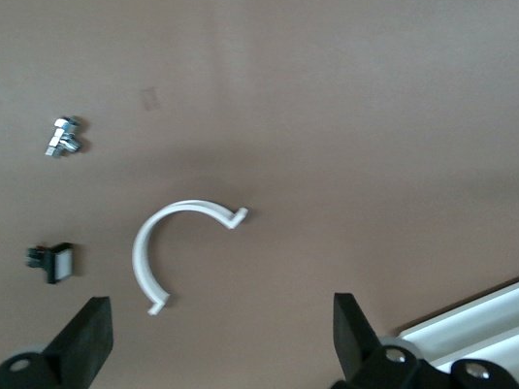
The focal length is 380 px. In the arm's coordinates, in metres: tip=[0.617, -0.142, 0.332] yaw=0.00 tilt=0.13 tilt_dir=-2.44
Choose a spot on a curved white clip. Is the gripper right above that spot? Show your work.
Curved white clip: pixel (231, 219)
Going straight down, the gripper lands at: (267, 163)
Error right in the image ≈ -0.047 m
Error up in the image ≈ -0.072 m
Image right, in the arm's axes = (cos(yaw), sin(yaw)) = (cos(0.00), sin(0.00)) = (1.000, 0.000)
Image up, in the arm's axes = (-sin(yaw), cos(yaw)) = (0.000, 1.000)
Move = error right × image right + error up × image up = -0.047 × (1.000, 0.000) + (-0.072) × (0.000, 1.000) = (-0.047, -0.072) m
Goal = tip + move = (0.617, -0.142) + (-0.047, -0.072) = (0.570, -0.214) m
Length of the move = √((-0.047)² + (-0.072)²) = 0.086 m
Lined up (within 0.02 m)? 0.086 ≥ 0.02, so no
